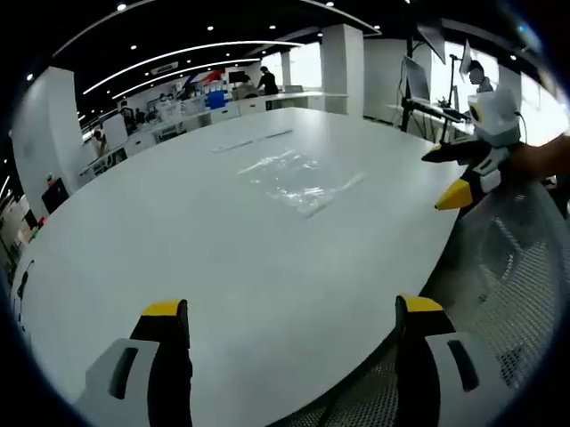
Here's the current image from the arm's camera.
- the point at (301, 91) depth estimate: 359.5 centimeters
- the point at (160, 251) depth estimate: 23.0 centimeters
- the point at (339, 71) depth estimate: 342.1 centimeters
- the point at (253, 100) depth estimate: 233.8 centimeters
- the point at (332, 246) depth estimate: 22.5 centimeters
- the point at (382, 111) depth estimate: 372.3 centimeters
